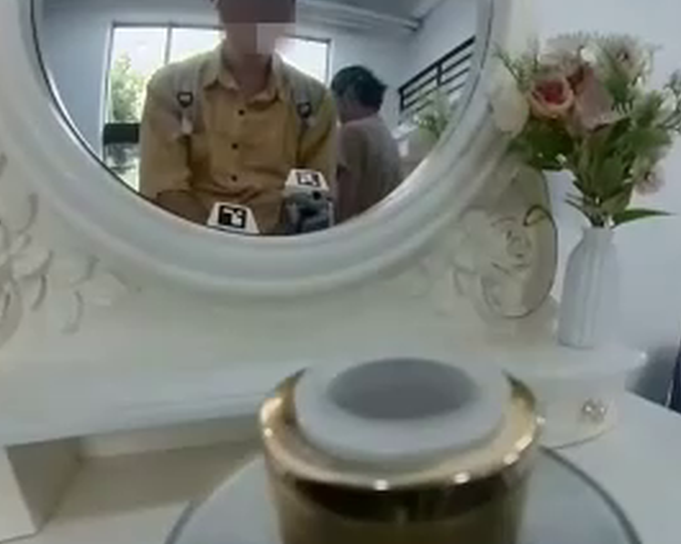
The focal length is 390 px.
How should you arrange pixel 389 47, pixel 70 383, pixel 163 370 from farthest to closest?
1. pixel 389 47
2. pixel 163 370
3. pixel 70 383

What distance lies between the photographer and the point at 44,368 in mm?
279

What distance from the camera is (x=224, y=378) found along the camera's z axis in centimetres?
27.0

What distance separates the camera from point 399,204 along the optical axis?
368mm

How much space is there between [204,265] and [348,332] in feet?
0.468

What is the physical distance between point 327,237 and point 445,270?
0.127 meters

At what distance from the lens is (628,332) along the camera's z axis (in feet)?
1.942

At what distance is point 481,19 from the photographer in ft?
1.251

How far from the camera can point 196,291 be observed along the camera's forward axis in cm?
31.9

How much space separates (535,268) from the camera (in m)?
0.416

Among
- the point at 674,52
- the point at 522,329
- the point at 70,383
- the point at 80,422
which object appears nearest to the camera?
the point at 80,422

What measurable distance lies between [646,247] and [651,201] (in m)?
0.084

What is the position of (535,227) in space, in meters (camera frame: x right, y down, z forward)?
(0.221, -0.057, 0.414)

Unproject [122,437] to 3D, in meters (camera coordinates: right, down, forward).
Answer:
(-0.199, 0.140, 0.306)

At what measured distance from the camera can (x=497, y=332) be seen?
408 millimetres

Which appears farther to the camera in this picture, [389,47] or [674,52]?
[389,47]

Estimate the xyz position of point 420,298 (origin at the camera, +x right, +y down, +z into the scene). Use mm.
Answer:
(79, 26, 382)

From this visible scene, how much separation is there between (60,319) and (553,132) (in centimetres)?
44.6

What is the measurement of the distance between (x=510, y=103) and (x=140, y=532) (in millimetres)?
443

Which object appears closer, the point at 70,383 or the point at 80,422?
the point at 80,422

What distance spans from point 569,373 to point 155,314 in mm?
350

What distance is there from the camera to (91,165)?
293 millimetres

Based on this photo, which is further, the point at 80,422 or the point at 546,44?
the point at 546,44
